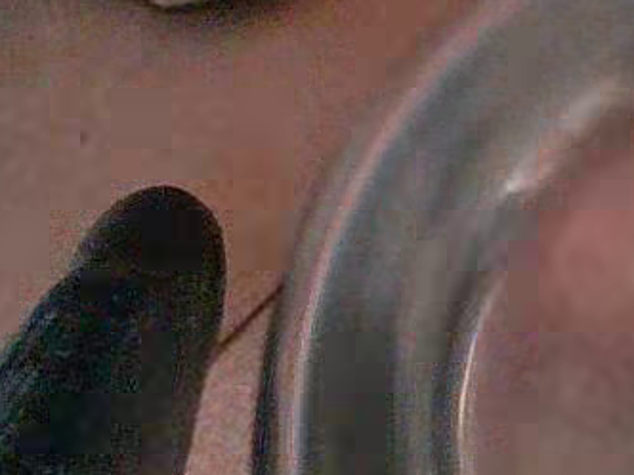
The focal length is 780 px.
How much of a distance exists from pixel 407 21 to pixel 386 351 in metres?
0.089

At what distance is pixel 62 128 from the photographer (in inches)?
6.64

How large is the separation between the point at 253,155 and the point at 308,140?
11mm

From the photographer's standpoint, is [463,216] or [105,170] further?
[105,170]

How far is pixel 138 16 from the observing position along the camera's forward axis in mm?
182

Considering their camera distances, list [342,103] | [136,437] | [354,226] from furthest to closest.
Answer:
[342,103] → [354,226] → [136,437]

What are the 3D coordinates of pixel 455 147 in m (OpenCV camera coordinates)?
(0.020, -0.013, 0.109)

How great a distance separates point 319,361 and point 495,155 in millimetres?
43

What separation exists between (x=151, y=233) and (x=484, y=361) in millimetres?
47

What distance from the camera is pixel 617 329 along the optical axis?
4.06 inches

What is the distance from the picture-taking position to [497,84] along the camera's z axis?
0.370 feet

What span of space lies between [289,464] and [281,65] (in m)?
0.100

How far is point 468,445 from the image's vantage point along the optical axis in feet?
0.321

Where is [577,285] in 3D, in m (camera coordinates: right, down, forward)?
(0.037, 0.007, 0.108)

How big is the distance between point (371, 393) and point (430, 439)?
0.010 m

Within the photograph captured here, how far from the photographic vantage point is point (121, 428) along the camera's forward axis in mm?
71

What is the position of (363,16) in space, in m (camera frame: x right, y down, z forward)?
(0.010, -0.048, 0.166)

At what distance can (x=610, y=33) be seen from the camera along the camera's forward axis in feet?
0.382

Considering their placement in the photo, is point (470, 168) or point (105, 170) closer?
point (470, 168)

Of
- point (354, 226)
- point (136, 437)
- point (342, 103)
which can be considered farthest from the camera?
point (342, 103)

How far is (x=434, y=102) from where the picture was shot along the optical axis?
109mm

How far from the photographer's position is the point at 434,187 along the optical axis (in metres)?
0.107

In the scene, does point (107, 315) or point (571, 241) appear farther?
point (571, 241)
